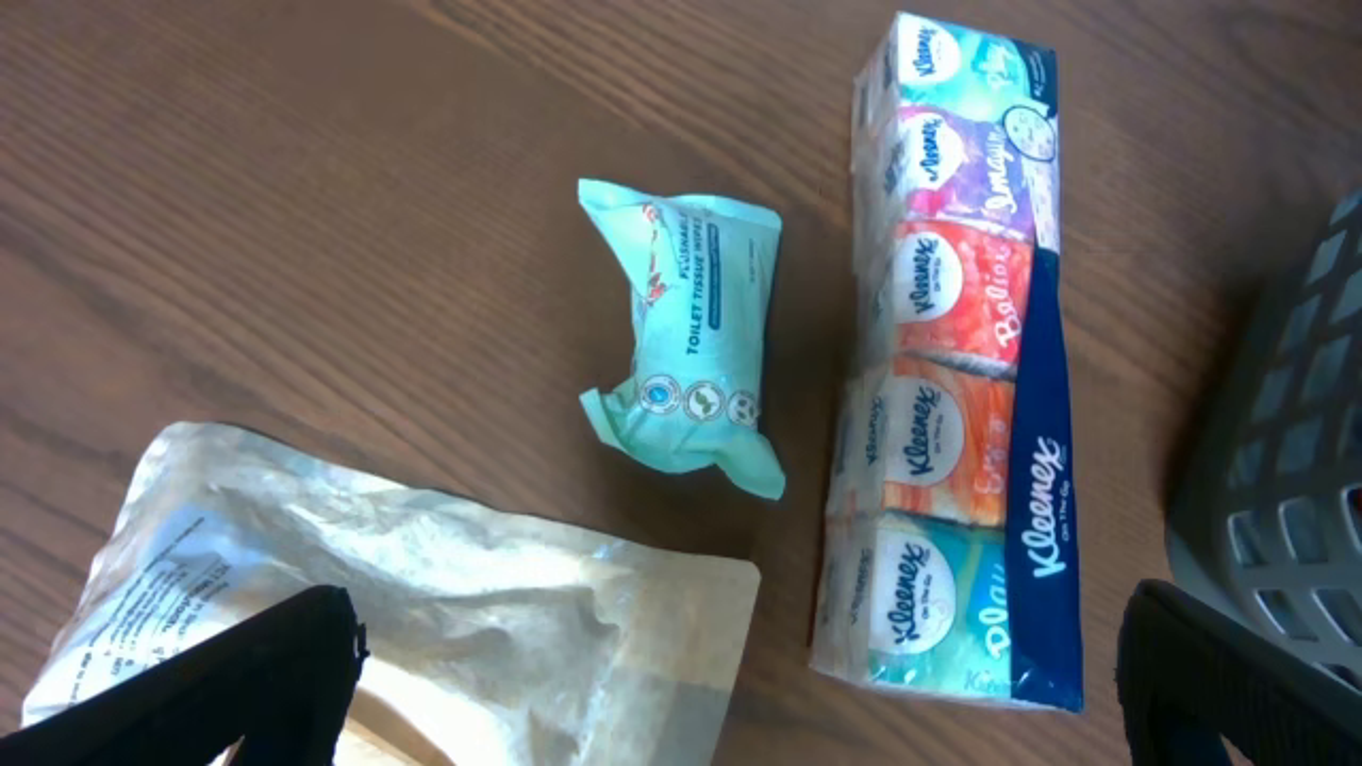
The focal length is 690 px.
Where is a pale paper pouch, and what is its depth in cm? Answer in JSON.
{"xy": [560, 635], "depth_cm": 23.5}
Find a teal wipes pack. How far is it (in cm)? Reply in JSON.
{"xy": [692, 243], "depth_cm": 25.4}
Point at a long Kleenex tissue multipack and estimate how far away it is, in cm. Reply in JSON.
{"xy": [948, 592], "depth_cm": 20.8}
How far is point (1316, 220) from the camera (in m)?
0.34
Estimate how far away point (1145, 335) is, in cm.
31.3
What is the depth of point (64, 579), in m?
0.24
